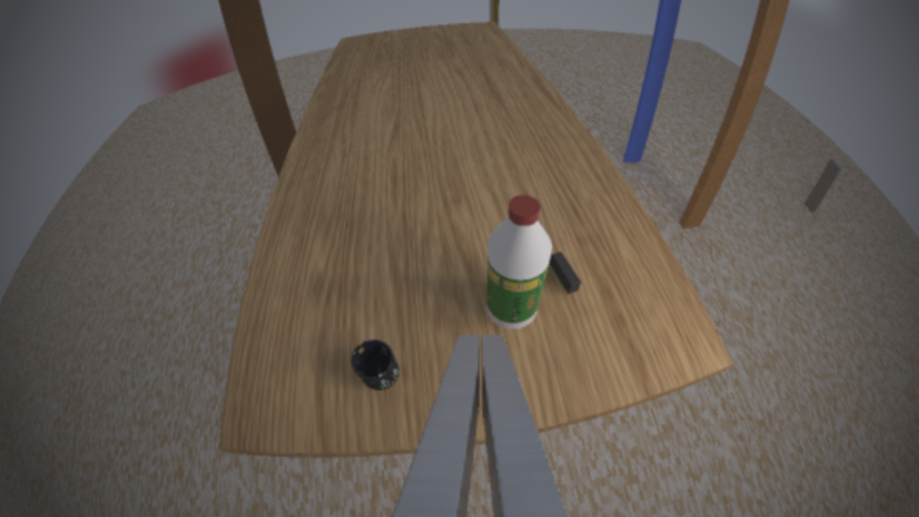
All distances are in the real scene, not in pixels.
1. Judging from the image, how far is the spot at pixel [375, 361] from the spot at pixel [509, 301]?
17.8 cm
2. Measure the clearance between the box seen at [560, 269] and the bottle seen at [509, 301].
4.6 cm
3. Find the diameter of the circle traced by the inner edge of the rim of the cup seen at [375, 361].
4.4 cm
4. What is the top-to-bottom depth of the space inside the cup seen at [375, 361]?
3.6 cm
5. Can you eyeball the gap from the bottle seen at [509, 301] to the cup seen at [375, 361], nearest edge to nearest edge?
13.0 cm
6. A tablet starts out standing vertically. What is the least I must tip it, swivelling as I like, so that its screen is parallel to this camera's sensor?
51°
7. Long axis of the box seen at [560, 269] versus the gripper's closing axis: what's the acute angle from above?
70°
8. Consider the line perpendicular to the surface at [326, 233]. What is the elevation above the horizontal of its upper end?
90°
